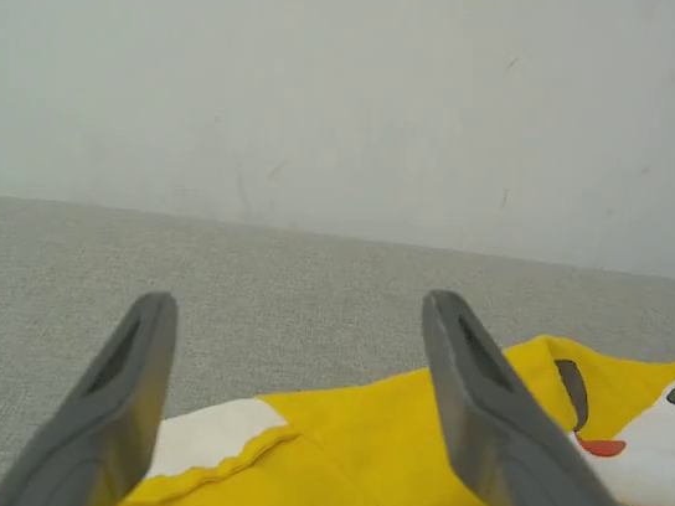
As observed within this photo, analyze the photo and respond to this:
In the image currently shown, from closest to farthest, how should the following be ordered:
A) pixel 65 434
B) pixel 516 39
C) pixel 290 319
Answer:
pixel 65 434
pixel 290 319
pixel 516 39

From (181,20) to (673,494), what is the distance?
1.679 ft

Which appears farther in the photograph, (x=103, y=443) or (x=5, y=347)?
(x=5, y=347)

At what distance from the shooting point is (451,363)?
0.295 ft

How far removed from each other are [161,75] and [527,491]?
574 millimetres

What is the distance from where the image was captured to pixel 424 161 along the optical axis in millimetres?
614

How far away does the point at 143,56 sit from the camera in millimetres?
568

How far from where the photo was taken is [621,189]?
0.62m

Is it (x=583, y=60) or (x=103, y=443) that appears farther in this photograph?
(x=583, y=60)

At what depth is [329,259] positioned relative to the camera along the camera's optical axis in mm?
440

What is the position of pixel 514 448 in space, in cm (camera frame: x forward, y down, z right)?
(7.6, 2.3, 2.1)

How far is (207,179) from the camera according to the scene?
24.83 inches

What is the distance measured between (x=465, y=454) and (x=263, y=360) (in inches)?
9.38

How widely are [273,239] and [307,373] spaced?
0.17 metres

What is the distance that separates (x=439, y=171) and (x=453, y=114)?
0.197ft

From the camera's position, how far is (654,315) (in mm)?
416

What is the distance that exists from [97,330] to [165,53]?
0.33 metres

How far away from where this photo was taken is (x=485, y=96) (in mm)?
578

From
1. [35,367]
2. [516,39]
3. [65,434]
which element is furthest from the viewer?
[516,39]

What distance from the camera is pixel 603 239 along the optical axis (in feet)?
2.14

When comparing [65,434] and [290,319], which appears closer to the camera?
[65,434]

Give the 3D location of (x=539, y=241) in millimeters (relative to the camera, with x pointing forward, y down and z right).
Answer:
(655, -13, 211)

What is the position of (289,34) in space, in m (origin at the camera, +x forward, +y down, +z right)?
(0.554, -0.200, -0.044)
